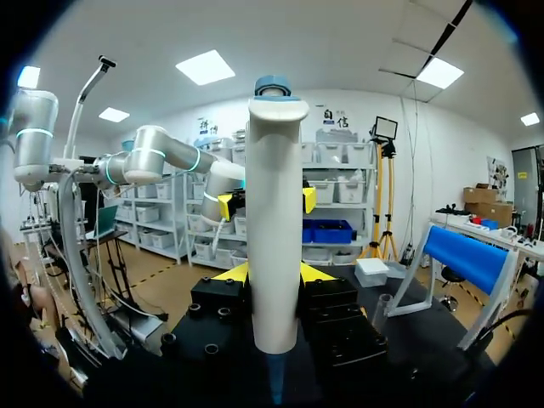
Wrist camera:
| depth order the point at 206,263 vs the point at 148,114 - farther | point at 148,114 |
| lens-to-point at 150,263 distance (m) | 2.1 |
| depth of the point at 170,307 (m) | 1.3 |
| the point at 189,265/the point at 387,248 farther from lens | point at 189,265 |
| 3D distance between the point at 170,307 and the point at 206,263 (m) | 1.0 |
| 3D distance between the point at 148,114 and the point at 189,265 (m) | 3.0 |
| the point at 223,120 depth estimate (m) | 2.6 |
